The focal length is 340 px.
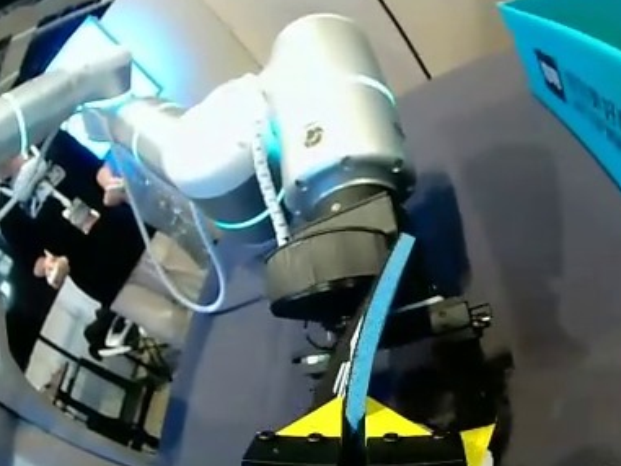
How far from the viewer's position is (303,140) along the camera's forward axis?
22.5 cm

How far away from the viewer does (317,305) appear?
15.5 centimetres

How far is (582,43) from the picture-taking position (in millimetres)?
171

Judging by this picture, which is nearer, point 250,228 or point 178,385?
point 250,228

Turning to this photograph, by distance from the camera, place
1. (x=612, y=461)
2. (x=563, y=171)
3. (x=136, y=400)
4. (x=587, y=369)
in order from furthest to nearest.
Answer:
1. (x=136, y=400)
2. (x=563, y=171)
3. (x=587, y=369)
4. (x=612, y=461)

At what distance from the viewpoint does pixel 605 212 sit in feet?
0.710

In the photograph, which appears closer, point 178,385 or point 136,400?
point 178,385

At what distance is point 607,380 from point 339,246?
0.196 m

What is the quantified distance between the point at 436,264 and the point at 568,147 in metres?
0.204

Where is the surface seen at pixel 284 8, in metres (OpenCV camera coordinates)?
(-0.151, -1.025, 1.325)

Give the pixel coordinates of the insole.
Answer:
(383, 303)

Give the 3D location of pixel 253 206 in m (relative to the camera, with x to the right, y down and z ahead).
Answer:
(-0.053, -0.025, 0.316)

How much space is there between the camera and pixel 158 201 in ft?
7.529

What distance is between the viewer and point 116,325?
2.031m

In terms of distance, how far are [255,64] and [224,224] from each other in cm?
162.0

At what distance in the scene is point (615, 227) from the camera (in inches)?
7.96

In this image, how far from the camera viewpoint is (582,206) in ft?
0.777

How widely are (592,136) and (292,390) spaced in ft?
1.304
